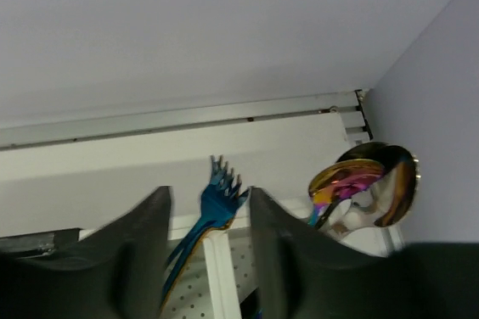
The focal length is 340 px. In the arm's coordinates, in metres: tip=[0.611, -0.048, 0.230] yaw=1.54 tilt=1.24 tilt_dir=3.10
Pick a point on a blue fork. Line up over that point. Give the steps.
Blue fork: at (220, 198)
Going straight down, the gripper lands at: (205, 222)
Offset right in the image ~ 0.008 m
Offset up in the image ~ 0.011 m
Image right, in the arm's axes = (cos(yaw), sin(yaw)) = (cos(1.54), sin(1.54)) = (0.031, 1.000)
Image up, in the arm's axes = (-sin(yaw), cos(yaw)) = (-1.000, 0.031)
Move = offset right * image right + offset up * image up = 0.008 * (0.031, 1.000) + 0.011 * (-1.000, 0.031) = (-0.011, 0.008) m
Target = tip + move = (0.611, -0.048) + (-0.011, 0.008) = (0.600, -0.040) m
Distance to move = sqrt((-0.011)**2 + 0.008**2) = 0.014 m
Lined up before moving (within 0.02 m)? 0.014 < 0.02, so yes
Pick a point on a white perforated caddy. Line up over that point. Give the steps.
White perforated caddy: at (190, 310)
Going straight down, the gripper lands at: (205, 222)
Offset right in the image ~ -0.012 m
Offset up in the image ~ -0.061 m
Image right, in the arm's axes = (cos(yaw), sin(yaw)) = (cos(1.54), sin(1.54)) = (0.031, 1.000)
Image up, in the arm's axes = (-sin(yaw), cos(yaw)) = (-1.000, 0.031)
Move = offset right * image right + offset up * image up = -0.012 * (0.031, 1.000) + (-0.061) * (-1.000, 0.031) = (0.061, -0.014) m
Target = tip + move = (0.611, -0.048) + (0.061, -0.014) = (0.672, -0.062) m
Distance to move = sqrt(0.061**2 + (-0.014)**2) = 0.063 m
Lined up before moving (within 0.02 m)? 0.063 >= 0.02, so no
